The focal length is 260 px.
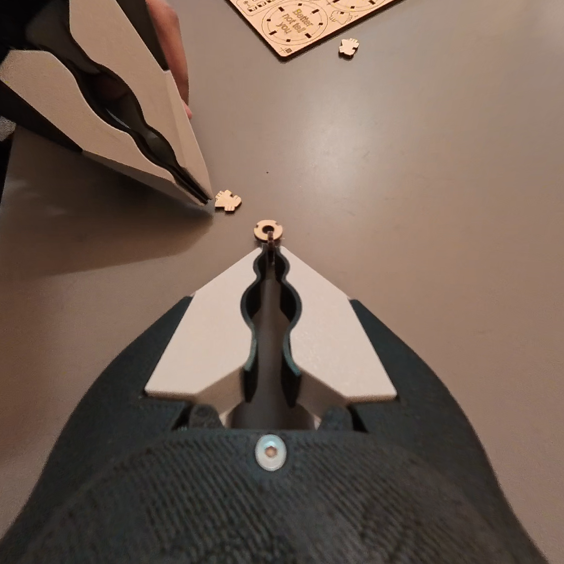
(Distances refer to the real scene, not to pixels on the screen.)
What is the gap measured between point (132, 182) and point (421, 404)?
20.5 centimetres

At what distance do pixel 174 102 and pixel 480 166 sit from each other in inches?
7.32

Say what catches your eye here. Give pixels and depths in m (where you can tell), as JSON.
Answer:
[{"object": "grey table", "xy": [399, 195], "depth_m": 0.167}, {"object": "notched wooden ring", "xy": [267, 230]}]

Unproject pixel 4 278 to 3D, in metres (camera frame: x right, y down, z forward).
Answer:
(-0.181, -0.003, 0.164)

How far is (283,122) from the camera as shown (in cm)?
18.5

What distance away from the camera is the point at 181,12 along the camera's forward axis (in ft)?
0.721

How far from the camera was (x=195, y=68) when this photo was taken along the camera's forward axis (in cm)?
20.2

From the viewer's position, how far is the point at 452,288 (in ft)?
0.496

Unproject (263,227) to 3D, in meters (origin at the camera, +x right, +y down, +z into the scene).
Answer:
(-0.012, -0.034, 0.161)

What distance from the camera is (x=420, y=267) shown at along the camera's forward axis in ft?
0.508

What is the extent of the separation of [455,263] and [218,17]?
276 mm

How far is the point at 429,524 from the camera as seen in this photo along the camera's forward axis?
4.4 cm

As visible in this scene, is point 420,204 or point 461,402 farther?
point 420,204

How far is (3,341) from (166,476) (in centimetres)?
18.2

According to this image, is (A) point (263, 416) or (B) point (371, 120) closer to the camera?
(A) point (263, 416)

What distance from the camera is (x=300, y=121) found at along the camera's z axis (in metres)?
0.185

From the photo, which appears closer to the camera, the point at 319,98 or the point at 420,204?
the point at 420,204

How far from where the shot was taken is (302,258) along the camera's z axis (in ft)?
0.523
